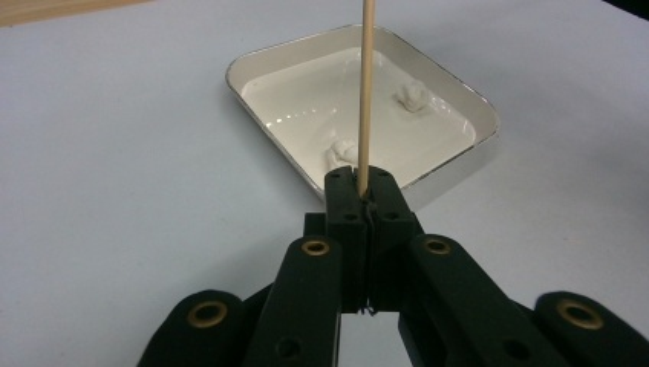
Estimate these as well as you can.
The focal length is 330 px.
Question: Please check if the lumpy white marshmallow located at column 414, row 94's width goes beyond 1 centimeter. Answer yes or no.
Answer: Yes

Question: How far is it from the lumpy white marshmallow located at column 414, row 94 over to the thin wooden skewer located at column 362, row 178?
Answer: Looks like 16.4 centimeters.

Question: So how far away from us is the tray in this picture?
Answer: Approximately 25.4 centimeters.

